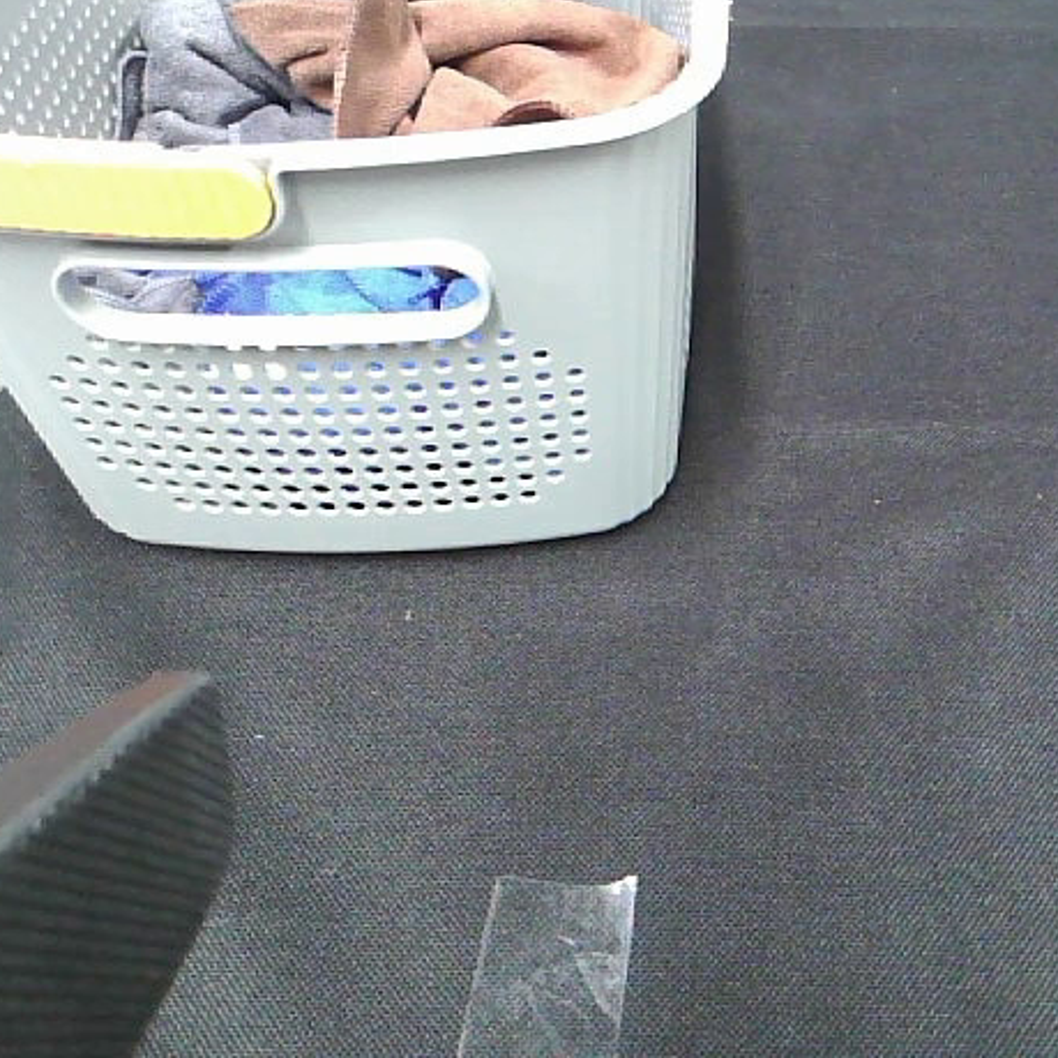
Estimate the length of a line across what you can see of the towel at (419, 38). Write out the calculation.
Physical size ≈ 17.1 cm
Endpoints: (259, 52), (641, 21)
Apparent size = √((641 - 259)² + (52 - 21)²) = 383 px
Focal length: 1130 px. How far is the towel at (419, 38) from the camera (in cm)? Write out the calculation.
Depth = focal length · physical size / apparent size = 1130 · 17.1 / 383 = 50.5 cm
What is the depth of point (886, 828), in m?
0.368
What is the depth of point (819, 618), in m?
0.420
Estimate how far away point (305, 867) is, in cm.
36.0
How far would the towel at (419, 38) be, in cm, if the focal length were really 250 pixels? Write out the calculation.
Depth = focal length · physical size / apparent size = 250 · 17.1 / 383 = 11.2 cm
